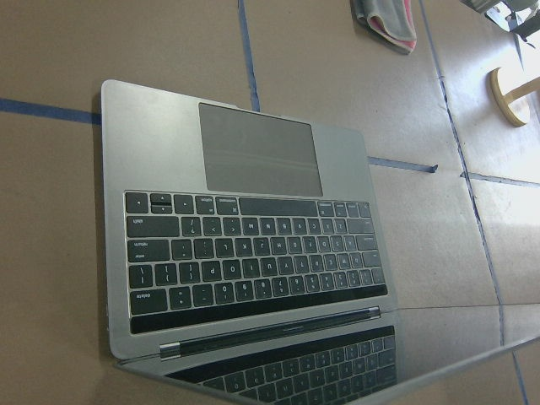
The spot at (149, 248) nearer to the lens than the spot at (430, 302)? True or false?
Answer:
True
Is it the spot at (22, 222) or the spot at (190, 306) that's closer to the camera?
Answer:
spot at (22, 222)
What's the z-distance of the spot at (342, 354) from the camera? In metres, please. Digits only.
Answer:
0.364
